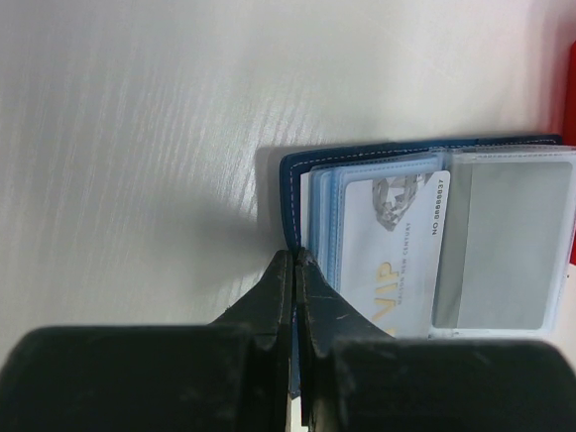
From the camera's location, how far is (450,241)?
17.1cm

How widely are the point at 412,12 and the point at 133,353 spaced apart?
161 mm

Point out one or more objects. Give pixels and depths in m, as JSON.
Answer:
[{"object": "white printed card", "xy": [398, 251], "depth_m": 0.157}]

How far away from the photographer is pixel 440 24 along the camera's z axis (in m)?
0.16

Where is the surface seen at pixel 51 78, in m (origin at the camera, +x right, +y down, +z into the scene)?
(-0.066, -0.038, 0.107)

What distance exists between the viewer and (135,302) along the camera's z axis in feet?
0.44

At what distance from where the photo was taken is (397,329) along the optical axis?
0.17m

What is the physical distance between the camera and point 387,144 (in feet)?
0.53

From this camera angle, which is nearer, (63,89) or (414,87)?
(63,89)

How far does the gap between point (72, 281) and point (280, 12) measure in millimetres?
111

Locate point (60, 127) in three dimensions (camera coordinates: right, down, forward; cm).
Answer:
(-6.5, -2.6, 11.1)

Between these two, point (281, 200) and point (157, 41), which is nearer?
point (157, 41)

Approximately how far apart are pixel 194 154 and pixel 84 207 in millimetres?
38

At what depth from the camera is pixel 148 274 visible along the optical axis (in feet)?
0.44

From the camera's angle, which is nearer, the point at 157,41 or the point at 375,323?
the point at 157,41

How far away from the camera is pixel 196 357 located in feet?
0.11

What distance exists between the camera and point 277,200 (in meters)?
0.15

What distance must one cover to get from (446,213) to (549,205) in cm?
4.7
